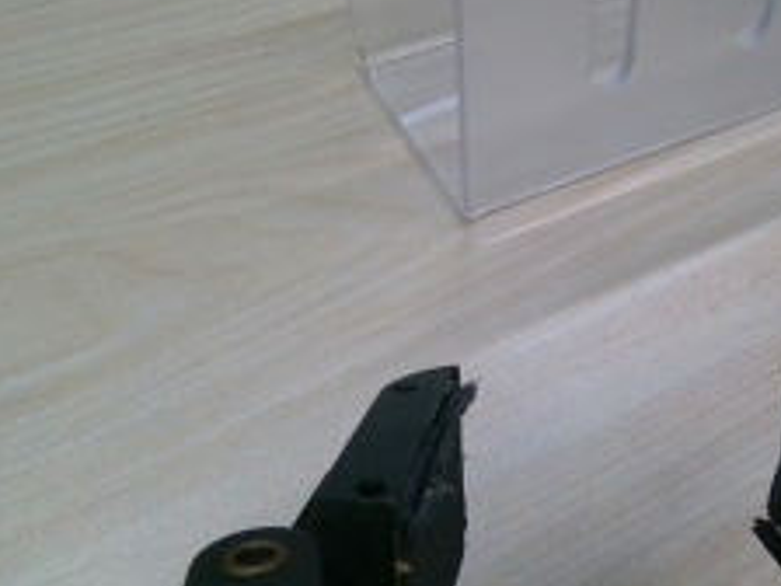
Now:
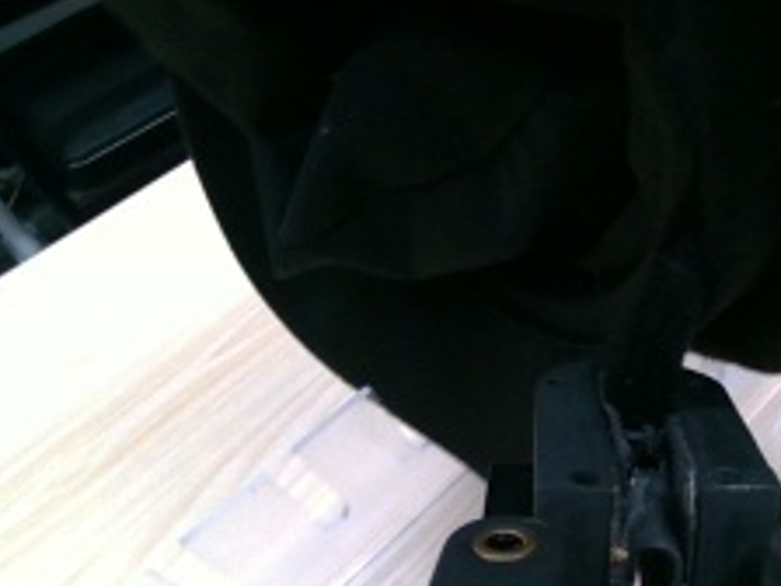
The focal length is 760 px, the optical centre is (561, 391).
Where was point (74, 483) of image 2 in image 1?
out of view
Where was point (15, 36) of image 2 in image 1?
out of view
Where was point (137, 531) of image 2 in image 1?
out of view
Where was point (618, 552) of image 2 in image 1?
on the gripper
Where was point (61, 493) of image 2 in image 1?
out of view
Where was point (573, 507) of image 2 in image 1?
on the gripper
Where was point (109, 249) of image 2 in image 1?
out of view
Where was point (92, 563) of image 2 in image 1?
out of view
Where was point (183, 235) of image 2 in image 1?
out of view
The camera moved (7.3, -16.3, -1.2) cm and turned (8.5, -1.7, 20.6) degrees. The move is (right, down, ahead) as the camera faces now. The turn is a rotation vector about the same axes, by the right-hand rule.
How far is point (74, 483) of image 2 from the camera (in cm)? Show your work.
In image 1: out of view, so can't triangulate
Depth by eye ≈ 32.7 cm
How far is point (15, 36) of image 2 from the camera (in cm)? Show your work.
In image 1: out of view, so can't triangulate
Depth by eye ≈ 89.5 cm
